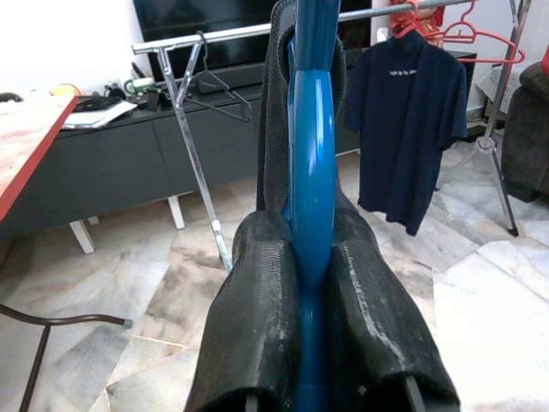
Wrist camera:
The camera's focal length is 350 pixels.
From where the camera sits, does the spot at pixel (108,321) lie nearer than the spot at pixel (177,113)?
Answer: no
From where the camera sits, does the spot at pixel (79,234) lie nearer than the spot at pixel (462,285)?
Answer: no
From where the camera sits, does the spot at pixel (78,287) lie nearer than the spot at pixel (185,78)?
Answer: no
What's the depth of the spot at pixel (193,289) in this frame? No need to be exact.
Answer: about 121cm
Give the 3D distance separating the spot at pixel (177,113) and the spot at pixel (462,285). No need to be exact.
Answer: about 101cm
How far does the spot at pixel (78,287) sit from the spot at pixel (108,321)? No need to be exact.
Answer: about 32cm
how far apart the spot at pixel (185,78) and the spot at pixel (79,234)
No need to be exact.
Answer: about 90cm
